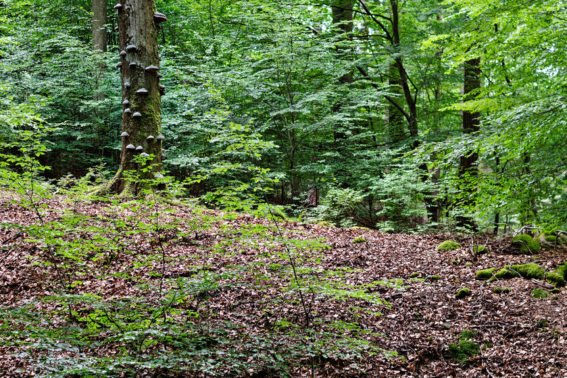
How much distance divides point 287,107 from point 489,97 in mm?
3507

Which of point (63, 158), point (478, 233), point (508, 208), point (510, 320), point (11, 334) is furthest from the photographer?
point (63, 158)

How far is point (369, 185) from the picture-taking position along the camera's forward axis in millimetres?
11121

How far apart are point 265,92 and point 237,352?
7207 mm

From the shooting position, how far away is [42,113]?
1184 centimetres

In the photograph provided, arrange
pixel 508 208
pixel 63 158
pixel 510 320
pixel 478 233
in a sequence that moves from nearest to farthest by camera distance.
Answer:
1. pixel 510 320
2. pixel 508 208
3. pixel 478 233
4. pixel 63 158

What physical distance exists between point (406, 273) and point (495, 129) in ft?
8.34

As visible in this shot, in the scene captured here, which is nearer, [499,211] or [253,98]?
[499,211]

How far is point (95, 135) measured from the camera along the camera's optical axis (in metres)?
11.8

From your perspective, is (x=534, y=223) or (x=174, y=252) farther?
(x=534, y=223)

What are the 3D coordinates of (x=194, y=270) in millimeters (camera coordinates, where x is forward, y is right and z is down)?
(5024, -724, 656)

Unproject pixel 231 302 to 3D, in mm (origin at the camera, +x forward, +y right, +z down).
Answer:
(6050, -507, 1098)

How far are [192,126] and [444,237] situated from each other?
4.30 meters

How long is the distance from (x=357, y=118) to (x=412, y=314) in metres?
4.67

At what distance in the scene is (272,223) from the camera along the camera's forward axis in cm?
620

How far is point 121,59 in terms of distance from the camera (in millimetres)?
8576

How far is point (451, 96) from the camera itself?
14.4 m

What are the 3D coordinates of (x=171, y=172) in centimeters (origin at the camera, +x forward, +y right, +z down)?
(1189, -217, -33)

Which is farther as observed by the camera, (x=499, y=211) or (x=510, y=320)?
(x=499, y=211)

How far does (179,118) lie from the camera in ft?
35.7

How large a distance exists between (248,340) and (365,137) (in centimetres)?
785

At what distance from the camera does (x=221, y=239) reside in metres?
5.44

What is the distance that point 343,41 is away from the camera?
1145cm
